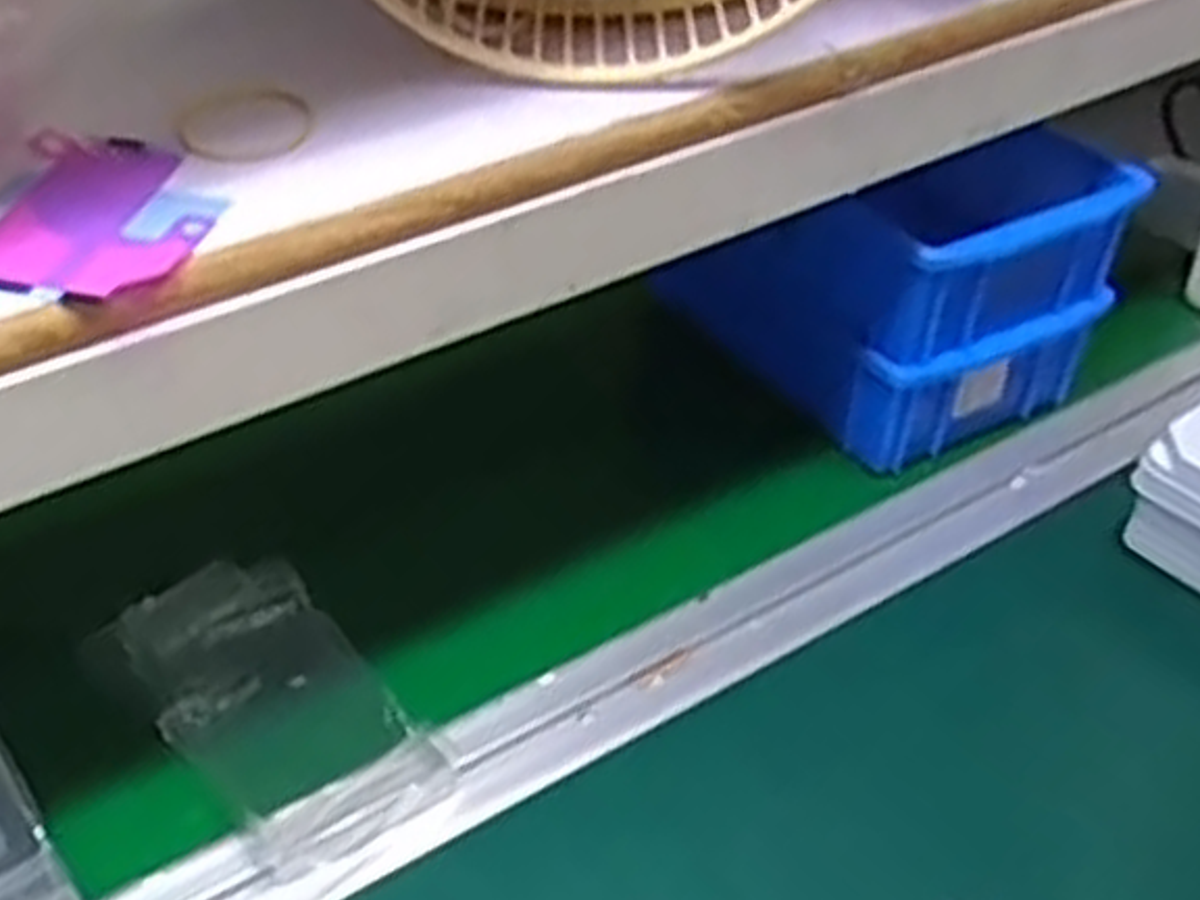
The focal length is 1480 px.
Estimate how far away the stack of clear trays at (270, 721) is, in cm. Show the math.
Endpoints: (167, 589), (376, 840)
True size ~ 12.1 cm
Apparent size = sqrt((376 - 167)**2 + (840 - 589)**2) = 327 px
Depth = focal length * true size / apparent size = 1480 * 12.1 / 327 = 54.8 cm
